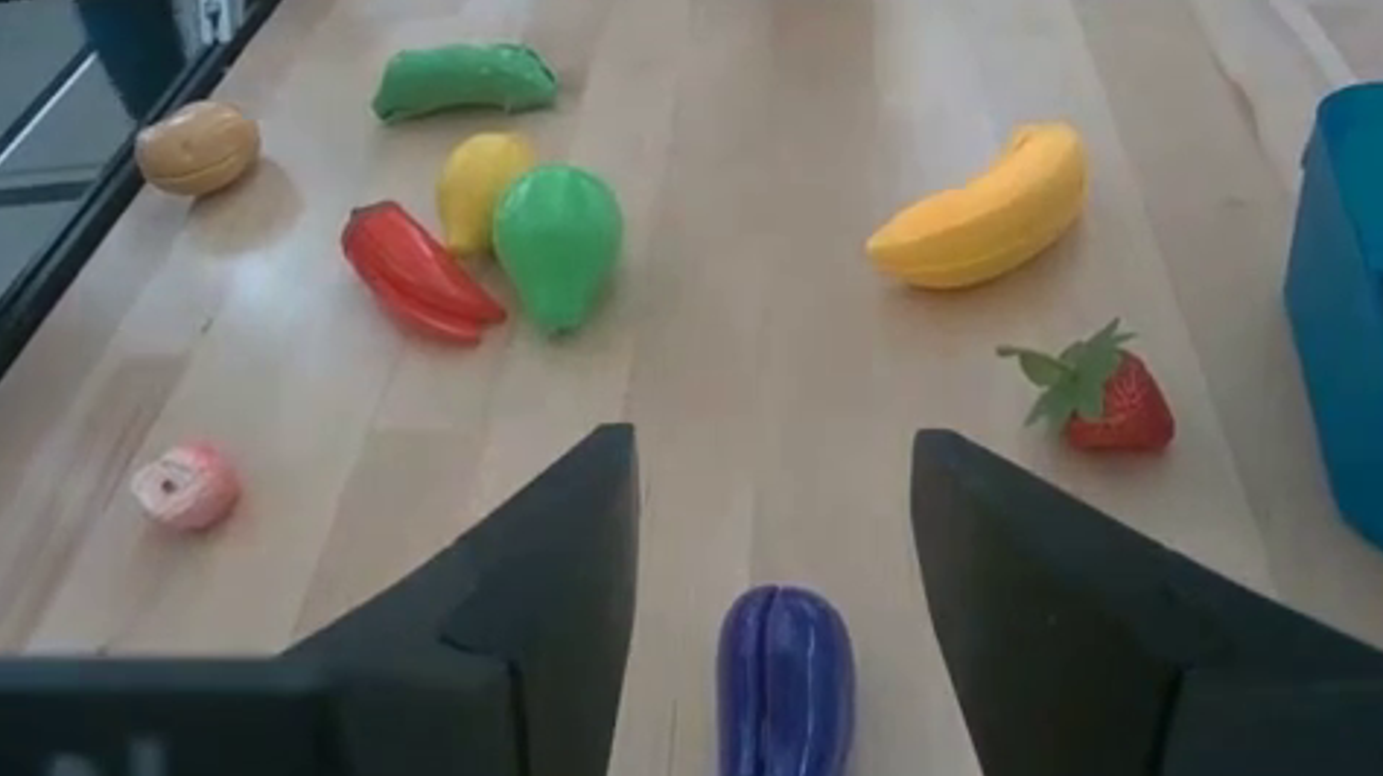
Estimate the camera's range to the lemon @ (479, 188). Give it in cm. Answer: approx. 37.5cm
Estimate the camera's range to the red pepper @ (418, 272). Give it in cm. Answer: approx. 37.0cm
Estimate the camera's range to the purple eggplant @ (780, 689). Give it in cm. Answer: approx. 22.2cm
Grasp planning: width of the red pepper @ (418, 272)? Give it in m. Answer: approx. 0.034m
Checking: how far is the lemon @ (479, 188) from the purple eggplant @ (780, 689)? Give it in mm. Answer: approx. 234mm
